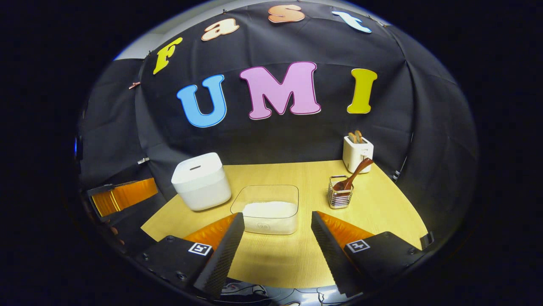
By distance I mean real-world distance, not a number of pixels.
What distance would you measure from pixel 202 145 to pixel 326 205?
2.527ft

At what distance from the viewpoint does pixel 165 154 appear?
728 millimetres

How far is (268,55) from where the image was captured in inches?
17.94

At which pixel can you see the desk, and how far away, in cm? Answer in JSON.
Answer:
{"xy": [382, 212], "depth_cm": 33.3}

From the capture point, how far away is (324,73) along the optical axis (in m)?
0.49

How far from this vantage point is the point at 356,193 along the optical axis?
1.549 ft

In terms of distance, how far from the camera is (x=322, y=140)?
730 mm

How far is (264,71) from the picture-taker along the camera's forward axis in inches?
19.95

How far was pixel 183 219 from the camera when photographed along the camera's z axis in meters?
0.45

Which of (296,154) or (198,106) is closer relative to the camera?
(198,106)

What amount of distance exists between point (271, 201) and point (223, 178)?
0.680 ft

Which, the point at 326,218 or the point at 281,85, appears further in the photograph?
the point at 281,85

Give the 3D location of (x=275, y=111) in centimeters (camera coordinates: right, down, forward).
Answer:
(1.8, -24.9, 63.4)

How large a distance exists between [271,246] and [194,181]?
1.191ft

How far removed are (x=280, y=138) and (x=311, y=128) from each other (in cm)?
17.6

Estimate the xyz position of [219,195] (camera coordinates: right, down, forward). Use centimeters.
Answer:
(-21.3, 17.8, 50.9)

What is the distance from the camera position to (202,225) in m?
0.42
